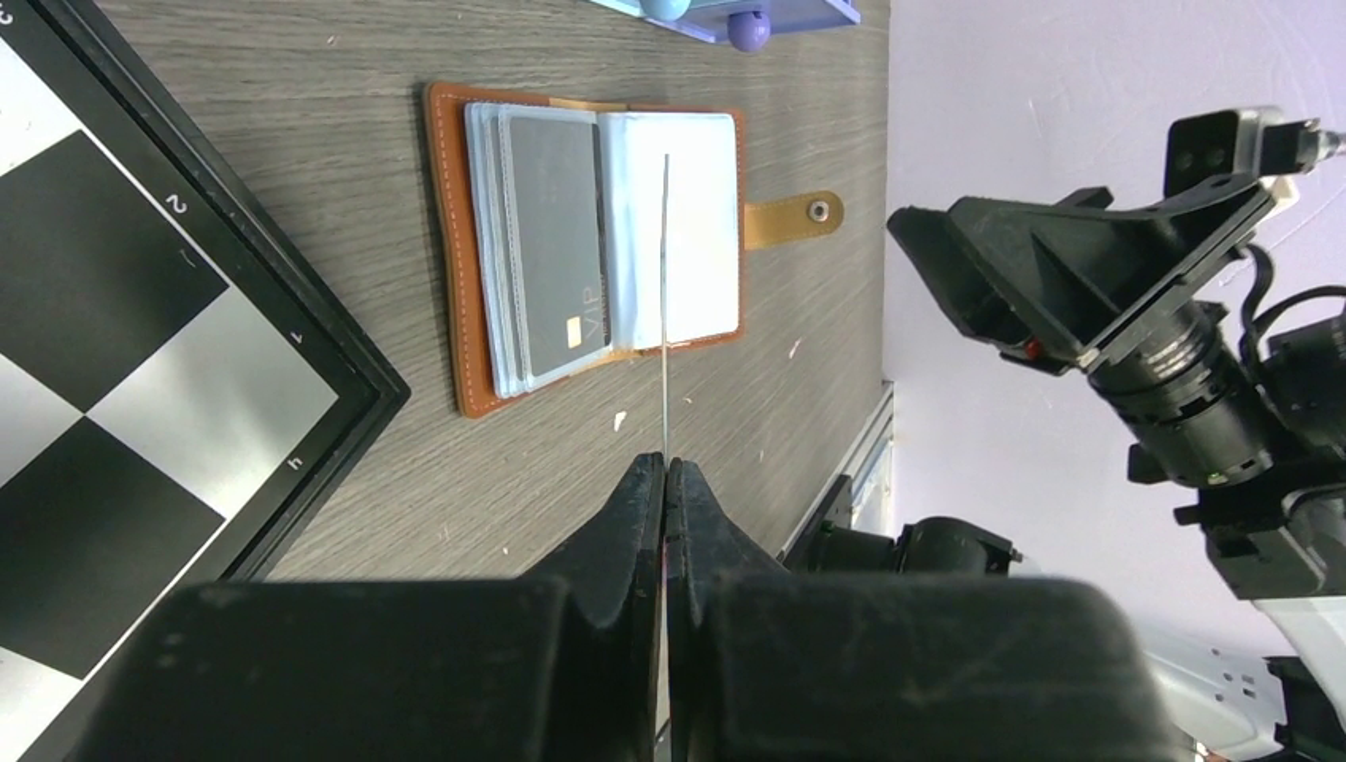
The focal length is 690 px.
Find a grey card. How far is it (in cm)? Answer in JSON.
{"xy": [553, 154], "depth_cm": 23.6}
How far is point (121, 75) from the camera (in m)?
0.121
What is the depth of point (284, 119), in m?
0.167
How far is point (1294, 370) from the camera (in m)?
0.300
